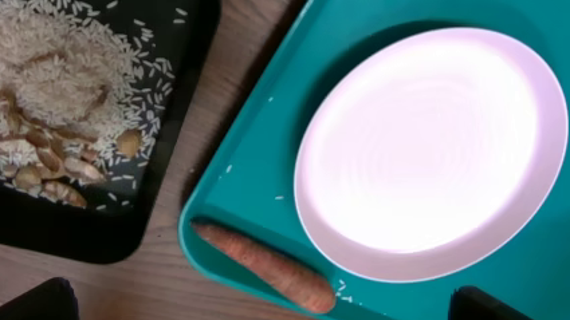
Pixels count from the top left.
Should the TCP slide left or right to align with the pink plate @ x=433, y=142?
right

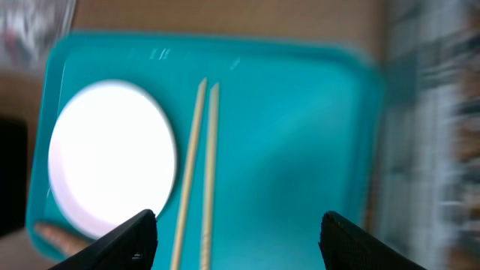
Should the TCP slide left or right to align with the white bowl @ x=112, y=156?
left

